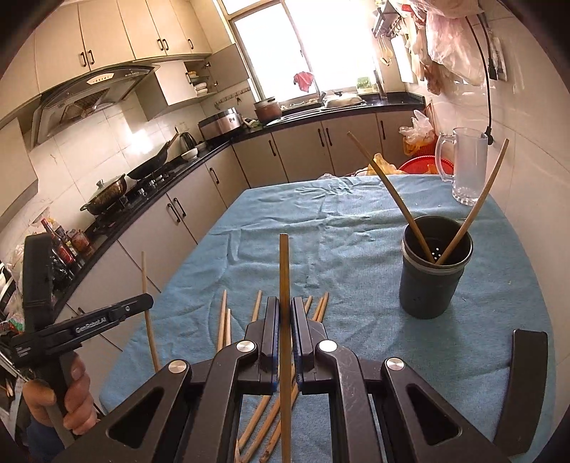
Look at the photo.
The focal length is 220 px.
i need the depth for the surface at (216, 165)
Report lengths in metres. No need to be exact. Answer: 1.42 metres
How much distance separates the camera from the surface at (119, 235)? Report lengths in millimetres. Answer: 807 millimetres
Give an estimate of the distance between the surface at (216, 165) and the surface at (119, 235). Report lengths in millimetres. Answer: 858 millimetres
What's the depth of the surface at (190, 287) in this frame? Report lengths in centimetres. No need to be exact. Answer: 40 centimetres
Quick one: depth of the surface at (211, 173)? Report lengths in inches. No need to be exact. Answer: 54 inches
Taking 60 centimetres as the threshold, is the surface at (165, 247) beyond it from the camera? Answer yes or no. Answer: Yes
